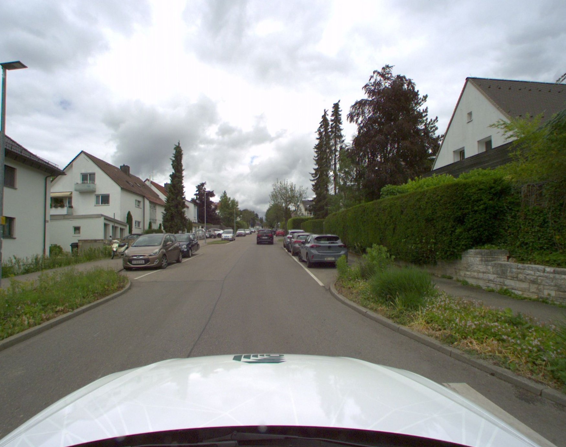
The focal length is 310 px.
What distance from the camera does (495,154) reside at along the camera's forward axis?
15.0m

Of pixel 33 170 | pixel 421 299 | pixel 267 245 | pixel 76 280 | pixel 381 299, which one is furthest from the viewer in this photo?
pixel 267 245

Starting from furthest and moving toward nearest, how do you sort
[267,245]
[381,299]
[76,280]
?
1. [267,245]
2. [76,280]
3. [381,299]

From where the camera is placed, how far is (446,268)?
396 inches

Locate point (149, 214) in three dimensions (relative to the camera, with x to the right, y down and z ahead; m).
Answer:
(-18.62, -1.23, 41.89)

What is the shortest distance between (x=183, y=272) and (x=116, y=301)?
4.76 metres

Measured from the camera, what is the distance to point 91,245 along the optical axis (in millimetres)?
17107

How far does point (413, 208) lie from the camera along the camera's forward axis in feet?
36.3

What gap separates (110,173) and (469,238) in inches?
1540

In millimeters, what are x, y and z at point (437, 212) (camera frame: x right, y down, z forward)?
(4527, -304, 9838)

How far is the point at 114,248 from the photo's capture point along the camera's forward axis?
17.3 m

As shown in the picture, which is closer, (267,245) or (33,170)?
(33,170)

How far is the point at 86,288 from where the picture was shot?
23.2 ft

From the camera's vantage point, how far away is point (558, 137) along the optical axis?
264 inches

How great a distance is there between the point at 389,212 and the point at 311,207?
34312 mm

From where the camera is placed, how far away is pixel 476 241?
30.7ft

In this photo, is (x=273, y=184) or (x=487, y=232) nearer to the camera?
(x=487, y=232)

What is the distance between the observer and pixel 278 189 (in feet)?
126

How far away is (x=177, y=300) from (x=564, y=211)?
29.6 ft

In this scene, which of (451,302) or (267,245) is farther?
(267,245)

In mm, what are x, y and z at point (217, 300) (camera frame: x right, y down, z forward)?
(-1538, 1747, 7022)

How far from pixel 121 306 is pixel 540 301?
8.82m

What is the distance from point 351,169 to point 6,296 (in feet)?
114
